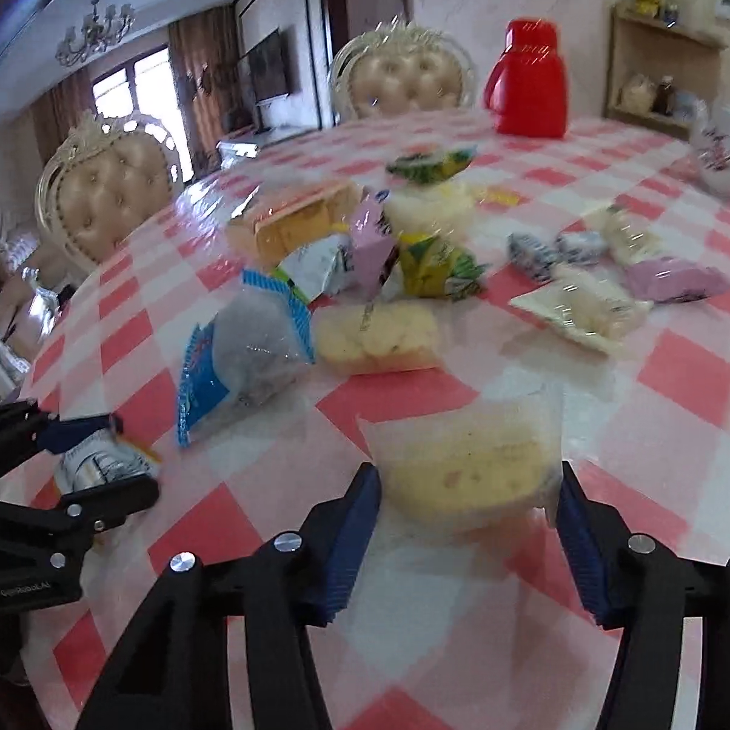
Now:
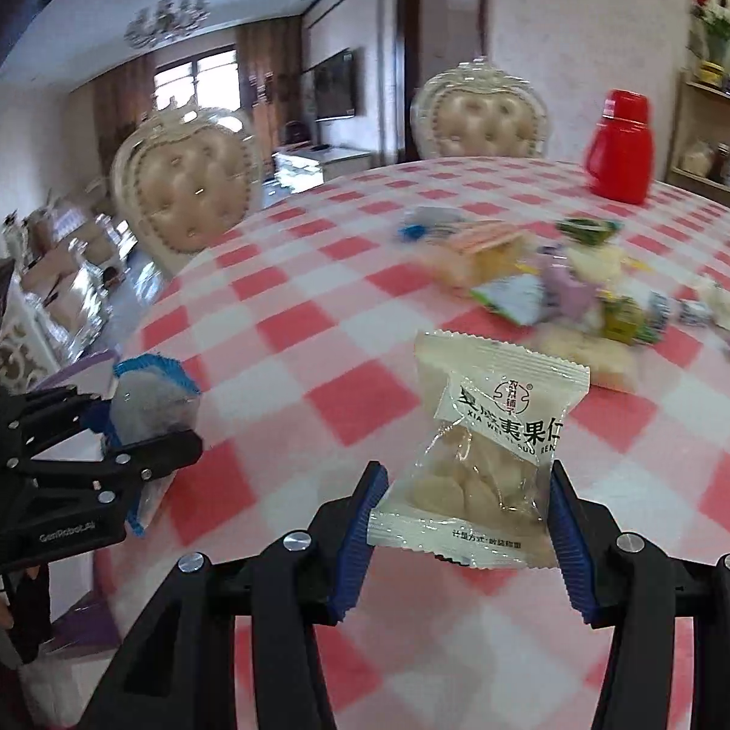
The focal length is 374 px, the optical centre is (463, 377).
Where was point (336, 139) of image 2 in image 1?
[276, 120]
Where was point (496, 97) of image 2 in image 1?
[415, 54]
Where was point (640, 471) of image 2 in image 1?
hidden
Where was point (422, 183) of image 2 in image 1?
[310, 153]
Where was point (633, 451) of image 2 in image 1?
hidden
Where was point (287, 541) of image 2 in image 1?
on the gripper
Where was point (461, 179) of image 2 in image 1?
[353, 141]
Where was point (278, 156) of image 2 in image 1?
[222, 145]
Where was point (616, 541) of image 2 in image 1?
on the gripper
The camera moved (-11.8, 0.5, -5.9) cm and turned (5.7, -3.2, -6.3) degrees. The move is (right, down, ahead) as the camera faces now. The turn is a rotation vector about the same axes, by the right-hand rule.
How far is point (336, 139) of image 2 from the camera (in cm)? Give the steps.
Match in image 1: (276, 120)
Lens distortion: too large to triangulate
Depth ≈ 323.8 cm
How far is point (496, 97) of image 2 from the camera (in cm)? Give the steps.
Match in image 1: (415, 54)
Lens distortion: too large to triangulate
Depth ≈ 113.5 cm
